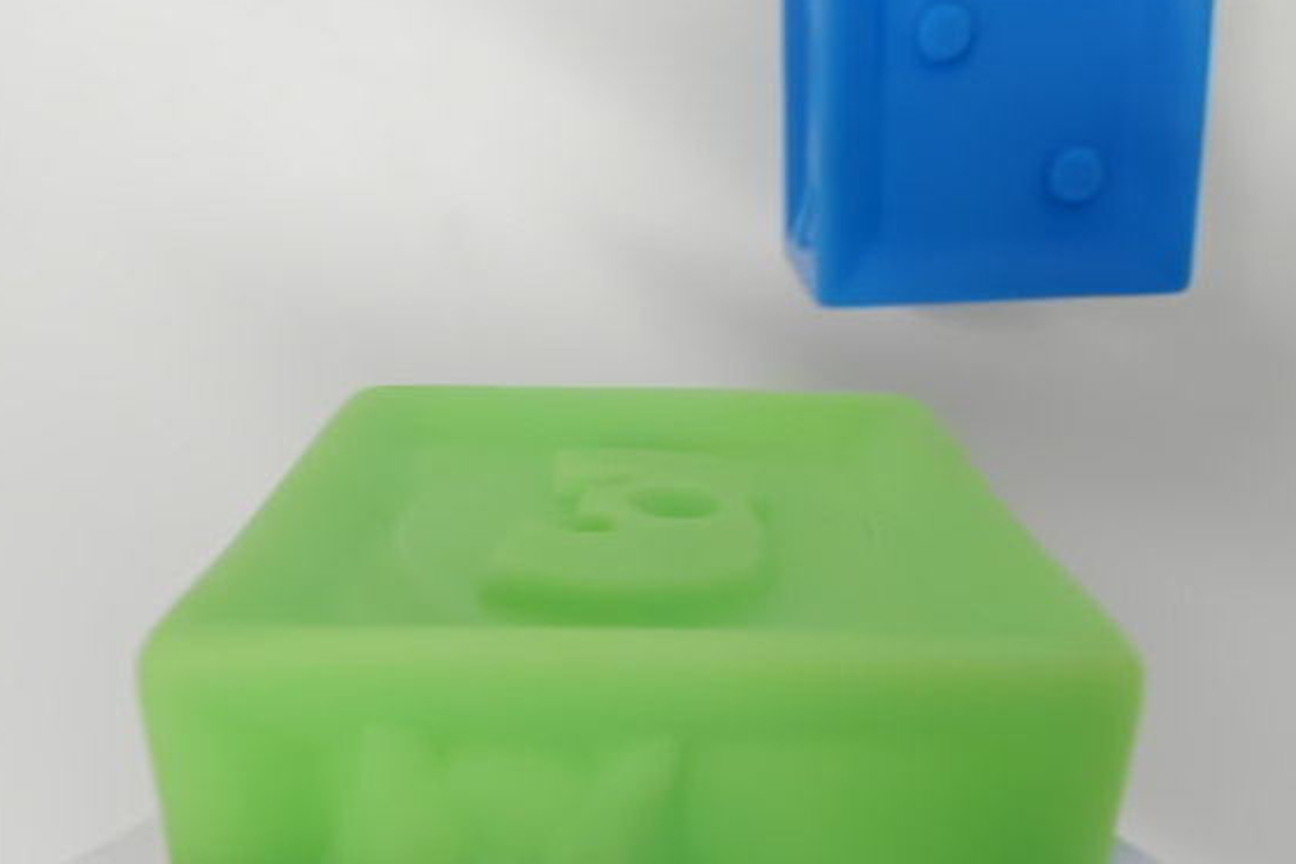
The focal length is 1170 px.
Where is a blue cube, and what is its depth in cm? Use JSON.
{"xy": [999, 54], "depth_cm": 16.3}
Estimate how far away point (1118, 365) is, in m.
0.22
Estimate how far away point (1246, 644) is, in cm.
23.7
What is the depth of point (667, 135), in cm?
21.4
